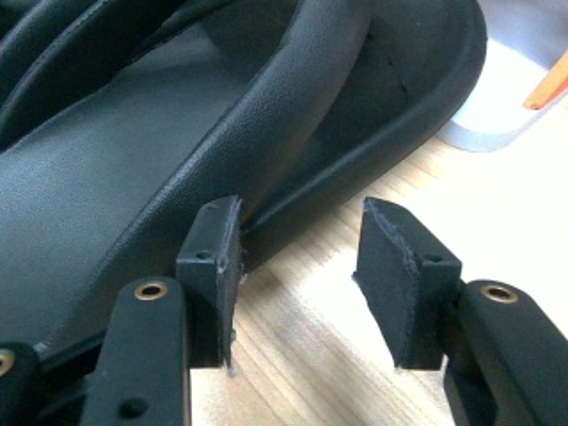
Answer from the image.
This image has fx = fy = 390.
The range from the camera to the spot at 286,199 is 5 inches.
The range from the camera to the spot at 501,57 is 8 inches.
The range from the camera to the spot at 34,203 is 6 inches.
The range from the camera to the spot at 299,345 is 5 inches.
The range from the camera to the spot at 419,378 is 5 inches.
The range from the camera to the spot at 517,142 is 7 inches.
